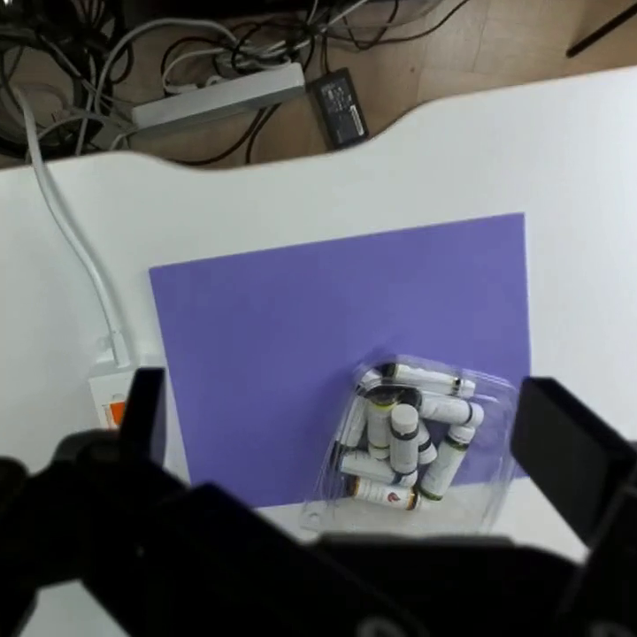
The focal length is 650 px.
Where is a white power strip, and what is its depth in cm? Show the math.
Location: (264, 89)
Opposite edges: (134, 124), (303, 78)
Size in the image = √((303 − 134)² + (124 − 78)²) = 175 px
Actual size ≈ 31.1 cm
Distance = focal length × actual size / size in the image = 650 × 31.1 / 175 = 115.5 cm
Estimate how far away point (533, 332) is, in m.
0.583
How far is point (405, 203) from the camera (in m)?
0.551
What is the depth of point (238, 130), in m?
1.238
